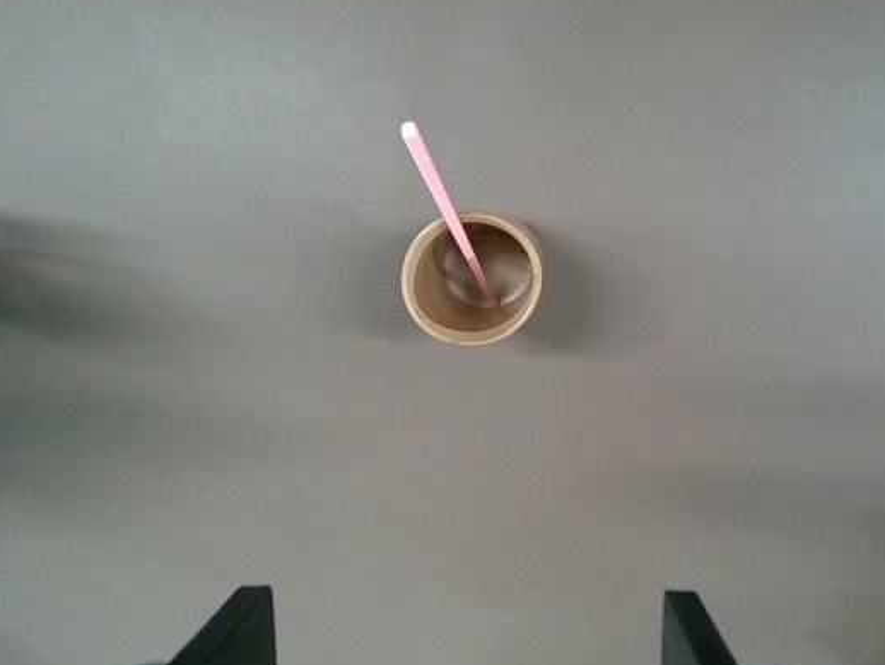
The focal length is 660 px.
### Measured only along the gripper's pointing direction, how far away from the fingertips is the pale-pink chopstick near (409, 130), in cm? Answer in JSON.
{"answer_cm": 15.2}

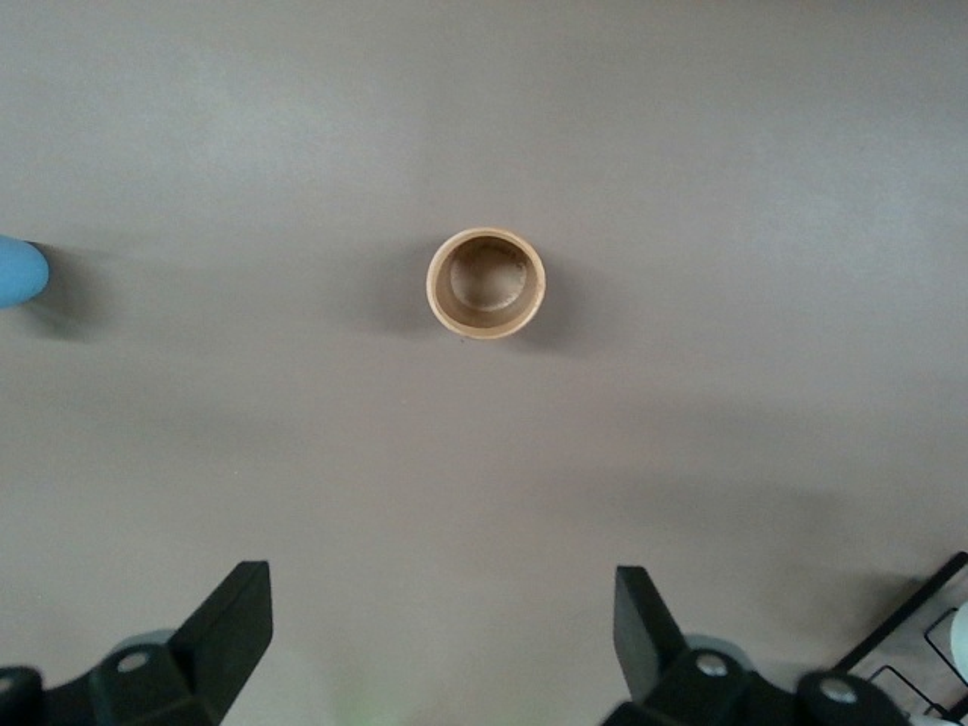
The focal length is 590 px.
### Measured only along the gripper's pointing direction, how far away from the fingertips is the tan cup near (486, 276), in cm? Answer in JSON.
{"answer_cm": 37.7}

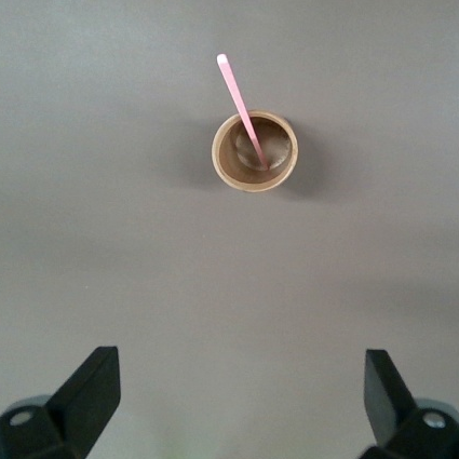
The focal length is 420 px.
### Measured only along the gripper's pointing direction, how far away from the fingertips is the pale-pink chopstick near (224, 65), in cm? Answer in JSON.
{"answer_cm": 17.0}

